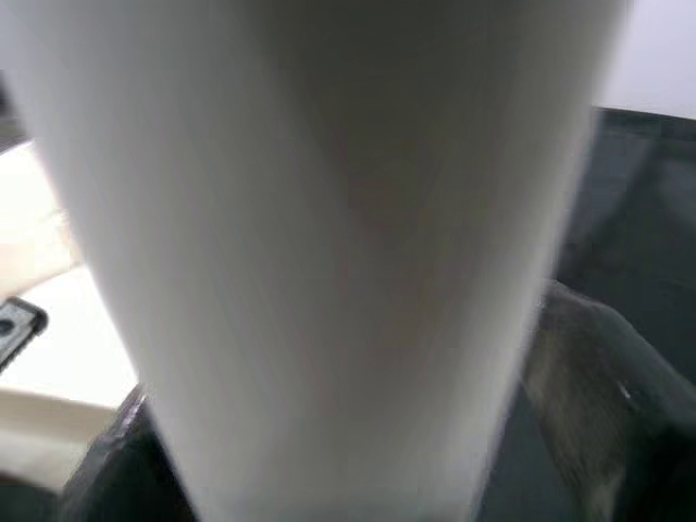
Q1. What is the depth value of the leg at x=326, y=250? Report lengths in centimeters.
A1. Approximately 5 cm.

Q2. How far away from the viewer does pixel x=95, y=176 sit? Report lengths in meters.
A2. The depth is 0.05 m.

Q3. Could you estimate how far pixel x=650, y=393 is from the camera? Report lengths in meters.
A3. About 0.06 m from the camera.

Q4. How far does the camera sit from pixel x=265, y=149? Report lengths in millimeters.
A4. Close to 42 mm.

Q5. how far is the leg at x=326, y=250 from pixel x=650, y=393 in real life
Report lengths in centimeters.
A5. Looks like 5 cm.

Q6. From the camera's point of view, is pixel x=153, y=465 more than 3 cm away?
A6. yep

